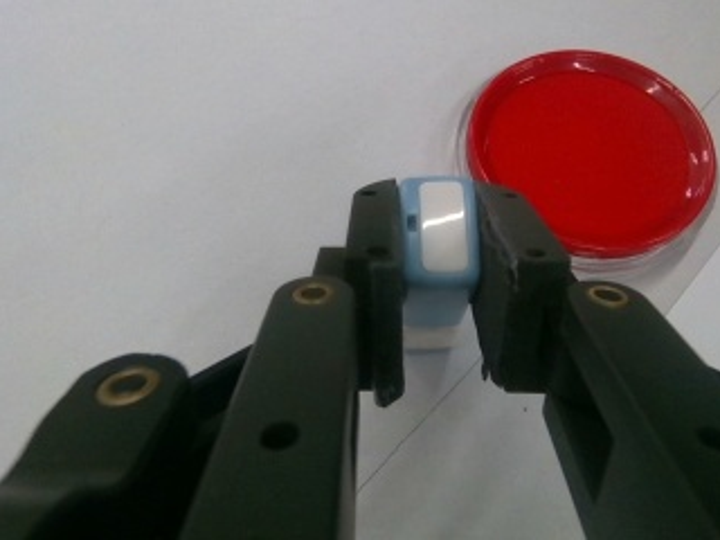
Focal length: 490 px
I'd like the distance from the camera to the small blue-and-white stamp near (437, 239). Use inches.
Estimated at 4.0 inches.
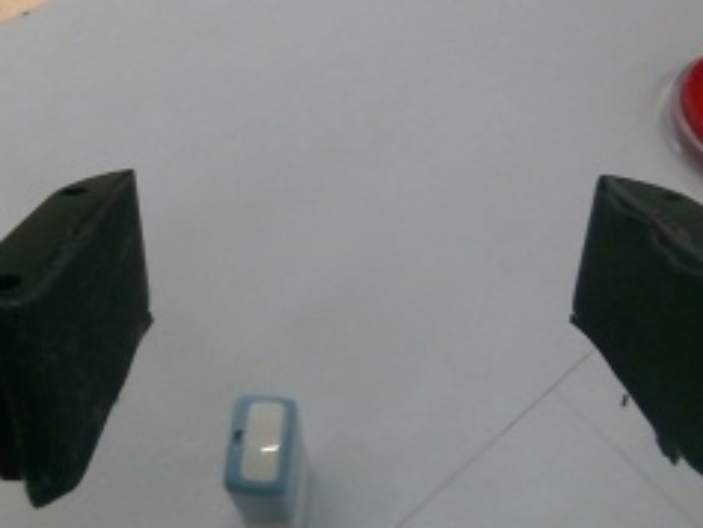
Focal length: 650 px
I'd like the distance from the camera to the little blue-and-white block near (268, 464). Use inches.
Estimated at 5.5 inches.
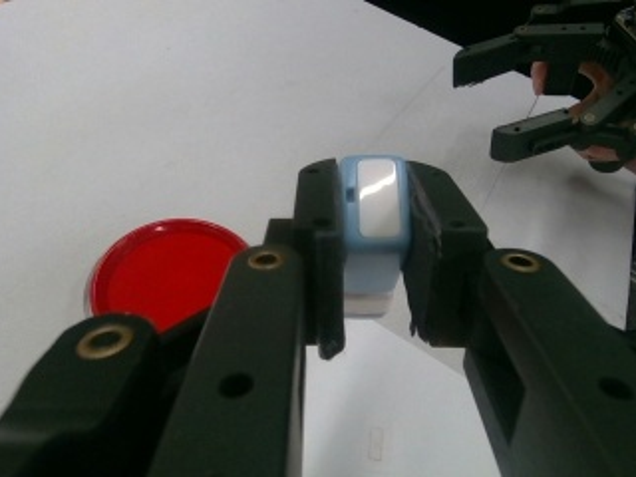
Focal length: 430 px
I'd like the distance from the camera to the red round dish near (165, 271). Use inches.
Estimated at 8.2 inches.
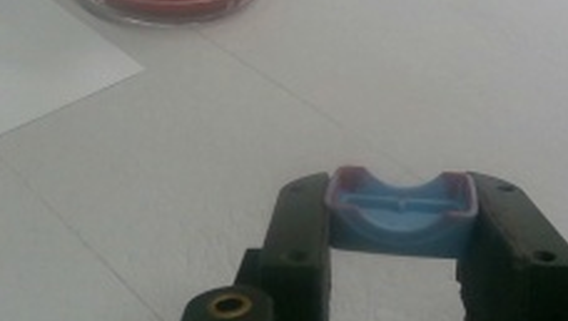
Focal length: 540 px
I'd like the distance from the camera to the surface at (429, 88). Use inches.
Estimated at 8.5 inches.
